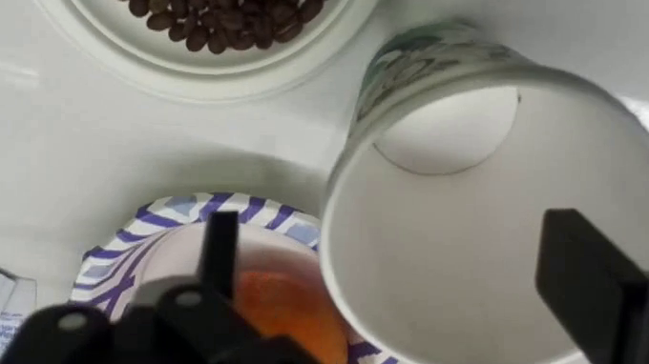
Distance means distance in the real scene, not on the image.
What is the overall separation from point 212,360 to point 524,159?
0.205 meters

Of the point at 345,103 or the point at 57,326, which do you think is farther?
the point at 345,103

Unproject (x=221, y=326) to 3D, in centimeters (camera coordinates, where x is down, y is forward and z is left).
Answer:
(2.3, 11.2, 1.7)

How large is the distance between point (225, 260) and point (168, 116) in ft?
0.585

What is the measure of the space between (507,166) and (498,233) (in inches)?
1.40

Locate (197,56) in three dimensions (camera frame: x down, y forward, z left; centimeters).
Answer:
(-5.3, 28.8, 5.3)

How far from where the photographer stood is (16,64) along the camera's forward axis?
292mm

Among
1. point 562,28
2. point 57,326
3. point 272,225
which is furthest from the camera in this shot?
point 272,225

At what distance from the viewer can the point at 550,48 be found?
28.5cm

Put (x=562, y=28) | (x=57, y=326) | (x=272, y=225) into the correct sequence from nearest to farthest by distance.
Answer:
(x=57, y=326) → (x=562, y=28) → (x=272, y=225)

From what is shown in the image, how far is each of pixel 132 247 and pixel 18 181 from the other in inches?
2.70

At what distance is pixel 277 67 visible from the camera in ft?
0.943

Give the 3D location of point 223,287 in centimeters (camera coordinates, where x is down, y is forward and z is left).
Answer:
(1.9, 12.7, 1.9)

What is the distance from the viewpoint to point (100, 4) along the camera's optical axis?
0.277 meters

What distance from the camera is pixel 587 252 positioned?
147 mm

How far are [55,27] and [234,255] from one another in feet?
0.621

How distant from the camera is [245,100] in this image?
29.5 centimetres

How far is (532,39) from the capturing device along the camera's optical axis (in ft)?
0.929

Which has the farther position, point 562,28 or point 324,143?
point 324,143

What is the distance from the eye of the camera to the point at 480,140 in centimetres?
30.2

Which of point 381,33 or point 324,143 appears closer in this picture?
point 381,33

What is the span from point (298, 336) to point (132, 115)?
123mm

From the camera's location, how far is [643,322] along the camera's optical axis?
0.118 meters
